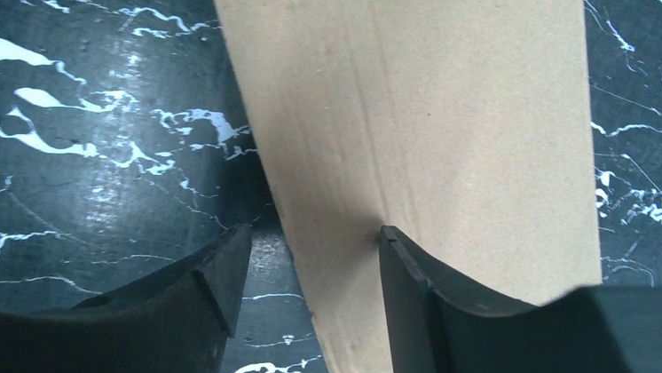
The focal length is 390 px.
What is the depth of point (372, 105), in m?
0.15
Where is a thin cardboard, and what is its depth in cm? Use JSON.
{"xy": [411, 70], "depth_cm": 15.2}
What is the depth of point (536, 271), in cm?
18.0
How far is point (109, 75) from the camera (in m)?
0.16
